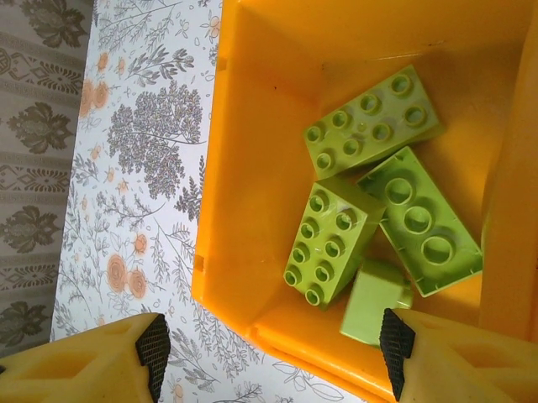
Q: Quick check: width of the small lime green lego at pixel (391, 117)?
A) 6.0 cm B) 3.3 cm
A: B
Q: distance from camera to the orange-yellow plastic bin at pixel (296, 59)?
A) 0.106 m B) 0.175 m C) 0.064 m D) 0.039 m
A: B
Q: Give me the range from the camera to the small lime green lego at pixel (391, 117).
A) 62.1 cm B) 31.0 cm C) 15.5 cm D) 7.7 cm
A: C
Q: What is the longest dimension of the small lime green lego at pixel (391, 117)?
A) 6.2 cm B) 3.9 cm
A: A
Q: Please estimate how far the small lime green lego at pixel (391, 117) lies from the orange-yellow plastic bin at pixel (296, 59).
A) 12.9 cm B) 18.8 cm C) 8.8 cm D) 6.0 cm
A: D
